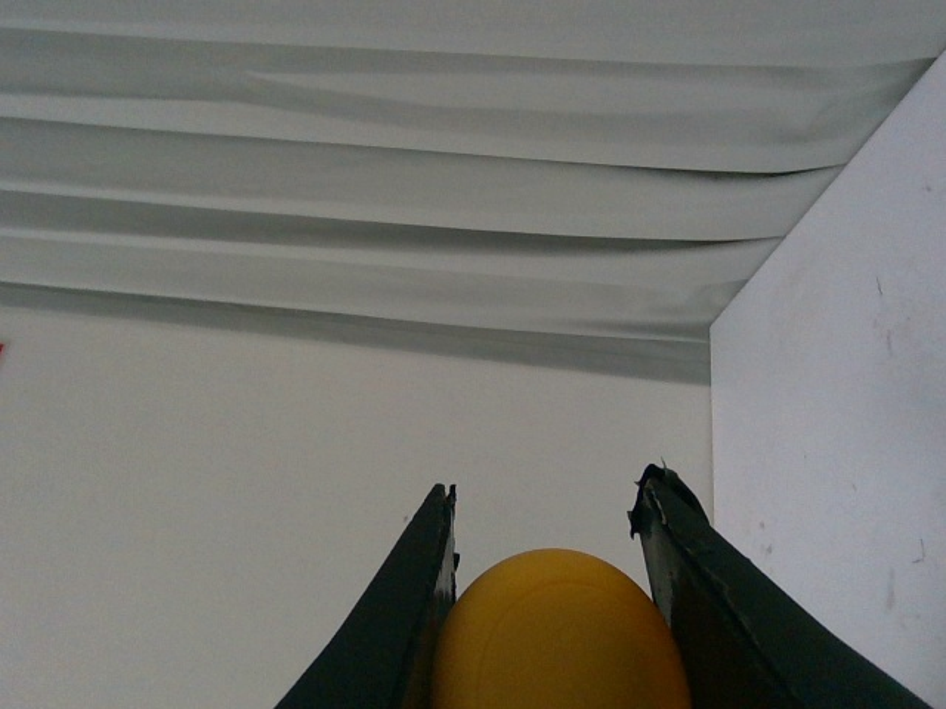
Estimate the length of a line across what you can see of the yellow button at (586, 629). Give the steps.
True span: about 3.2 cm
Opposite edges: (442, 629), (668, 629)
Apparent span = 668 - 442 = 226 px
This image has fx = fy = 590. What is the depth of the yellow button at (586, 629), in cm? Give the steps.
Depth = focal length * true span / apparent span = 590 * 3.2 / 226 = 8.4 cm
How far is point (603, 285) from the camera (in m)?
0.772
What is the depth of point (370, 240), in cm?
67.5
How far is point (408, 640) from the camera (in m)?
0.065
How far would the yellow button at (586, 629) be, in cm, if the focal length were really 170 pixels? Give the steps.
Depth = focal length * true span / apparent span = 170 * 3.2 / 226 = 2.4 cm
